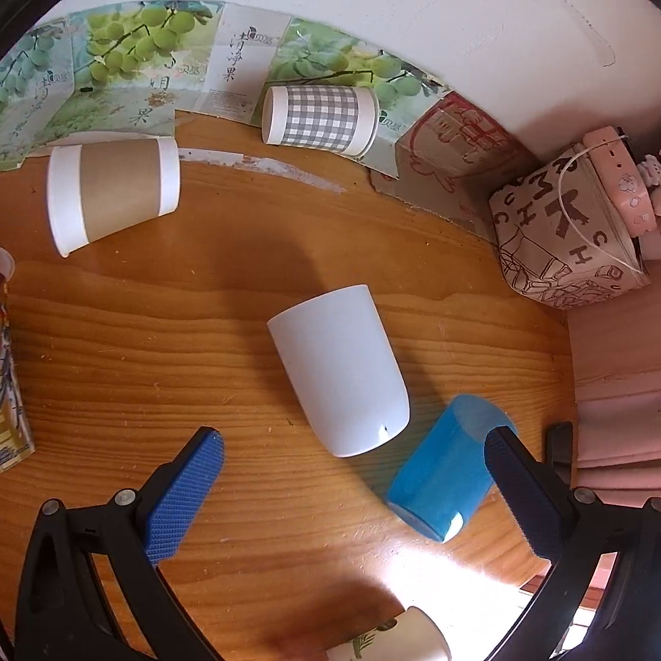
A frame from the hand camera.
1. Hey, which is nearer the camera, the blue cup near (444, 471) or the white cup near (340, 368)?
the white cup
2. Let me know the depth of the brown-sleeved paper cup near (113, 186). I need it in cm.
roughly 11.8cm
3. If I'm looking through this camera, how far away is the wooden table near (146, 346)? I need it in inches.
roughly 6.3in
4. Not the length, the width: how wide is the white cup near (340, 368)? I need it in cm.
roughly 6.1cm
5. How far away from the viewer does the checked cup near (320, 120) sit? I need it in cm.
roughly 19.4cm
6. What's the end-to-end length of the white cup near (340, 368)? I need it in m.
roughly 0.088m
